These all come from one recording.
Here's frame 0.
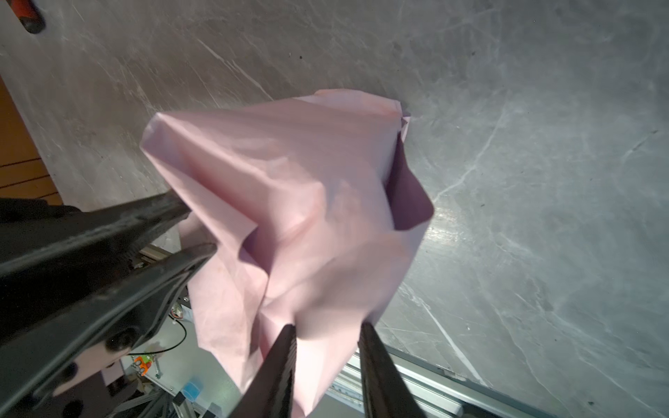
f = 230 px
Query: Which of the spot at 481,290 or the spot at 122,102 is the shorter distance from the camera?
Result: the spot at 481,290
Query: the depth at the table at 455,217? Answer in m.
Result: 0.188m
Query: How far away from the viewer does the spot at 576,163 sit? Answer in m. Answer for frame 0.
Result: 0.147m
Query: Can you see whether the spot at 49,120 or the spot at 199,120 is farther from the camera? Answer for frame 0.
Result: the spot at 49,120
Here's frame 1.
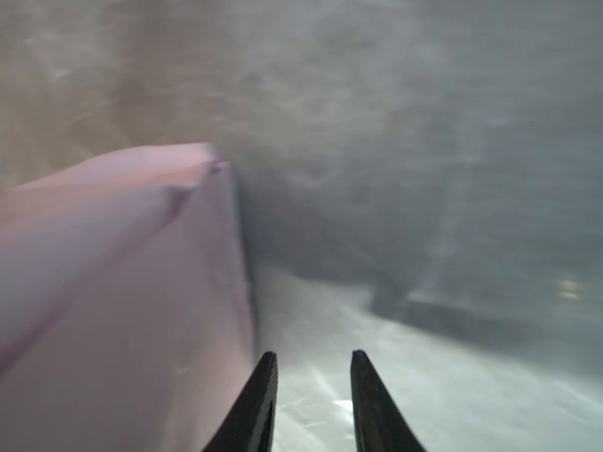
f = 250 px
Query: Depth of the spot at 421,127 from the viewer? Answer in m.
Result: 0.077m
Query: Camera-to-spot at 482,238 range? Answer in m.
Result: 0.079m
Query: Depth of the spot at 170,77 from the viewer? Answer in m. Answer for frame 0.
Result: 0.244m
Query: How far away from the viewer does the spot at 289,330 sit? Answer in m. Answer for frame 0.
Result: 0.088m
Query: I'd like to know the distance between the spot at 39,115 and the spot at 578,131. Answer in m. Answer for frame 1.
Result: 0.326m
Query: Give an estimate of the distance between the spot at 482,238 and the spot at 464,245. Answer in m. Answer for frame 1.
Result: 0.006m
